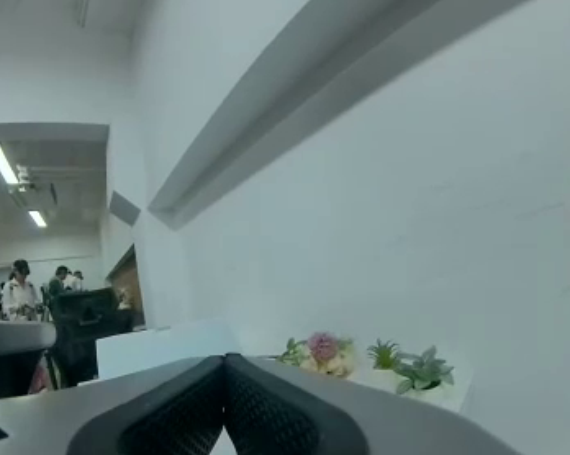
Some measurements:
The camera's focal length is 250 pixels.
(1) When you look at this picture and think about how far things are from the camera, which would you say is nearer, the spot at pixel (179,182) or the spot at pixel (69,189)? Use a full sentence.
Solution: Checking the spot at pixel (179,182) against the spot at pixel (69,189), the one with less depth is the spot at pixel (179,182).
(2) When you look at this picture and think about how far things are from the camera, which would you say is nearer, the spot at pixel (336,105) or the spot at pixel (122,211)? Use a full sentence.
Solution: Checking the spot at pixel (336,105) against the spot at pixel (122,211), the one with less depth is the spot at pixel (336,105).
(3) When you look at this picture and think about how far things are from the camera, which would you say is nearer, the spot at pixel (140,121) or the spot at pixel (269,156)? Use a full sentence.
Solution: Checking the spot at pixel (140,121) against the spot at pixel (269,156), the one with less depth is the spot at pixel (269,156).
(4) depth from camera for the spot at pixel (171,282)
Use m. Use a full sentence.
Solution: In this image, the depth of the spot at pixel (171,282) is roughly 1.26 meters.
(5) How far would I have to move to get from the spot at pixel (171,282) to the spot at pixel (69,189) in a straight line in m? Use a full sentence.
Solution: Measured point to point, the spot at pixel (171,282) and the spot at pixel (69,189) are 3.78 meters apart.
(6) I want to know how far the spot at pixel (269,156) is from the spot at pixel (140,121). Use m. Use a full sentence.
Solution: distance from the spot at pixel (269,156) to the spot at pixel (140,121) is roughly 1.14 meters
